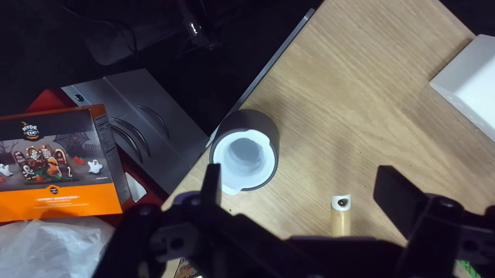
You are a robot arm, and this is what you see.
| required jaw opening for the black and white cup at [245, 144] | 8.7 cm. |
